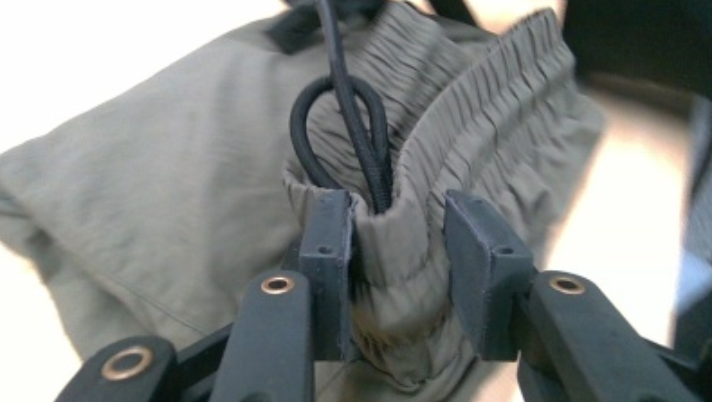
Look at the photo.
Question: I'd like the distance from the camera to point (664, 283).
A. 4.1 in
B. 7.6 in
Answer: B. 7.6 in

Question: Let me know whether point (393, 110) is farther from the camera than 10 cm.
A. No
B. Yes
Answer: B. Yes

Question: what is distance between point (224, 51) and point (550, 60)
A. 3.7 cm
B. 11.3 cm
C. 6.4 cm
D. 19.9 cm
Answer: D. 19.9 cm

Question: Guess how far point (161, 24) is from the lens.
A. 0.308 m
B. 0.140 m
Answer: A. 0.308 m

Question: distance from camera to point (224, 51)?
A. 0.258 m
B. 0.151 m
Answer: A. 0.258 m

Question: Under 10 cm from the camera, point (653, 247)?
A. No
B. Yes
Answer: A. No

